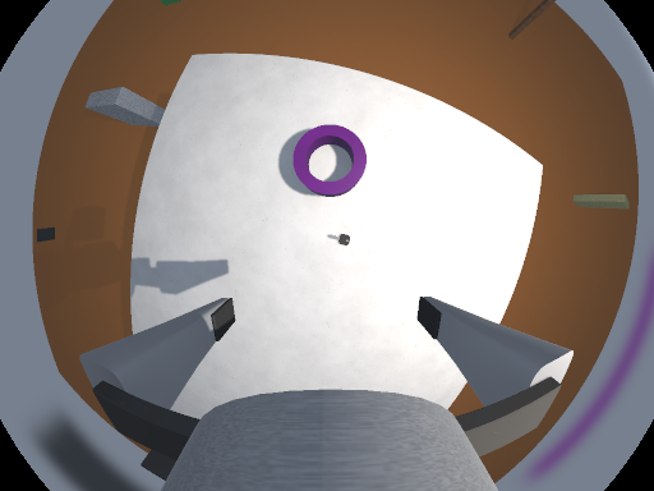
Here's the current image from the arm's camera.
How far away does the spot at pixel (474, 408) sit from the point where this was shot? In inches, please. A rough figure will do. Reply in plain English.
Maybe 56 inches.
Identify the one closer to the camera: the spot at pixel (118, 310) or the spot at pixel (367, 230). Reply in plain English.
It's the spot at pixel (367, 230).
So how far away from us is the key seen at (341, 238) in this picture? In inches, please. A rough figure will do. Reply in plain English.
Estimated at 16 inches.
